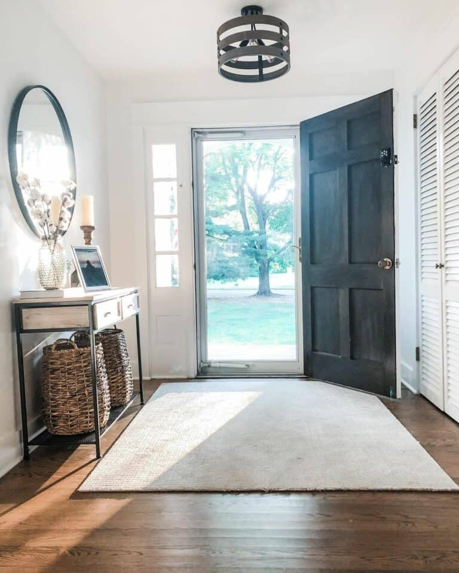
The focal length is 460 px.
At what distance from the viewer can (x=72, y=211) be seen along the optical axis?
10.6ft

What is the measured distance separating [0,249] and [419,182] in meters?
2.84

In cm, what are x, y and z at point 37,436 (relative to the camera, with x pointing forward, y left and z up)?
(251, 105, -82)

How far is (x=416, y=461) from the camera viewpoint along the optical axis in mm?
2250

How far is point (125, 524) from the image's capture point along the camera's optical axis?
70.2 inches

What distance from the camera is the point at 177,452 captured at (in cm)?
244

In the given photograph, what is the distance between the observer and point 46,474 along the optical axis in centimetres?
226

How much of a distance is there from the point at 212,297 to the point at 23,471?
8.54 ft

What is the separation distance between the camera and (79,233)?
3.41 m

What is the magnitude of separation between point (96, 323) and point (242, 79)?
1.89 metres

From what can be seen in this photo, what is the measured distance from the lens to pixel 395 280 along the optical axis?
10.8ft

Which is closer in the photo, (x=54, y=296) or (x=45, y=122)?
(x=54, y=296)

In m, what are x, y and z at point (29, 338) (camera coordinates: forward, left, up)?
(2.61, 1.13, -0.30)

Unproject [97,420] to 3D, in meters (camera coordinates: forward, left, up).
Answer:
(2.40, 0.69, -0.70)

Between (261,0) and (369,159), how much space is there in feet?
4.30

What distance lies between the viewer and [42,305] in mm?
2371

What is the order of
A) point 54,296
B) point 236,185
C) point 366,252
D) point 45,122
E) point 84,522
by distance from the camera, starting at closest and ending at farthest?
point 84,522 → point 54,296 → point 45,122 → point 366,252 → point 236,185

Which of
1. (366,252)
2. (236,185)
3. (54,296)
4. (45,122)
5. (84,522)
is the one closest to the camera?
(84,522)

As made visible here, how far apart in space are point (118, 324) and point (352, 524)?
2.81m

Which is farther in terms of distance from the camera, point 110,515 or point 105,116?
point 105,116

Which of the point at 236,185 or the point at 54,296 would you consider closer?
the point at 54,296

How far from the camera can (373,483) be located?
2.05m

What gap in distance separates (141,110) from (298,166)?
1460 mm
